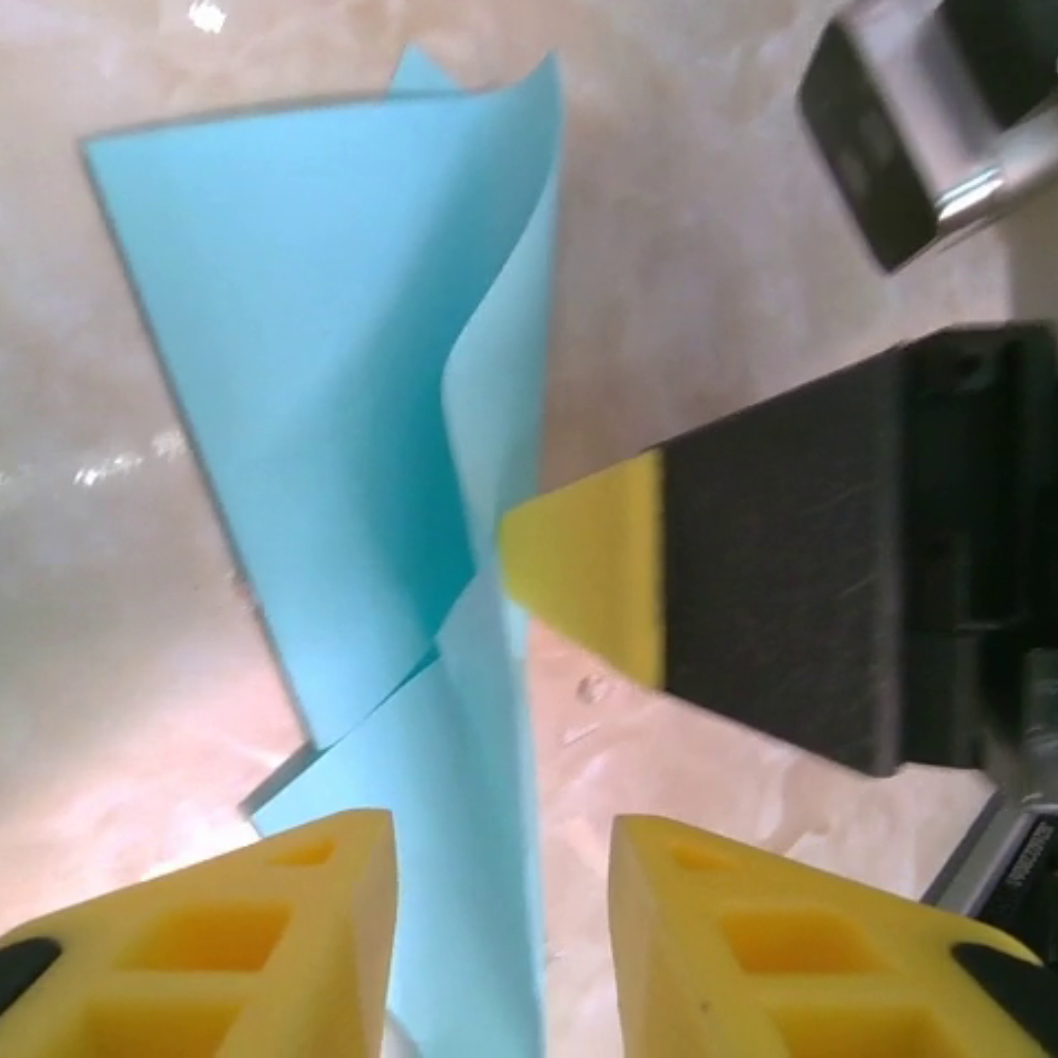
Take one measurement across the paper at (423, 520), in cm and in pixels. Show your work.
Physical size ~ 17.5 cm
Endpoints: (320, 108), (541, 989)
Size in pixels = sqrt((541 - 320)**2 + (989 - 108)**2) = 908 px
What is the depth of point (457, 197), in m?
0.164
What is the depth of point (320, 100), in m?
0.145
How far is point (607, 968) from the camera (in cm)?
19.5
